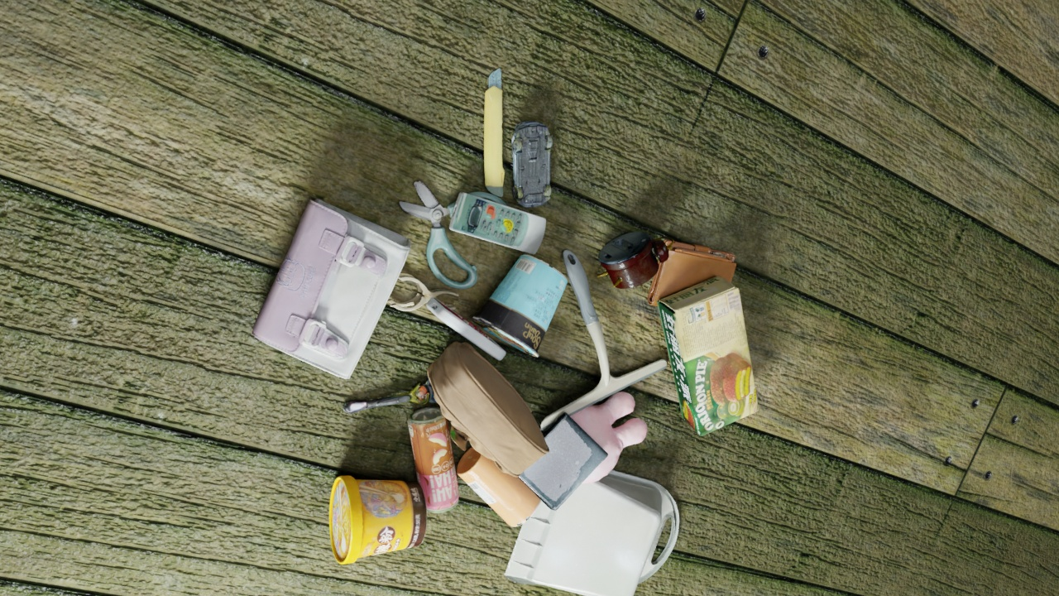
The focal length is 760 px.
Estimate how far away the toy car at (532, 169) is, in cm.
107.6
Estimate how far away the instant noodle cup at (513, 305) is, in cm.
108.8
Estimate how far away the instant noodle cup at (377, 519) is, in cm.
107.9
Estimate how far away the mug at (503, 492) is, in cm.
115.0
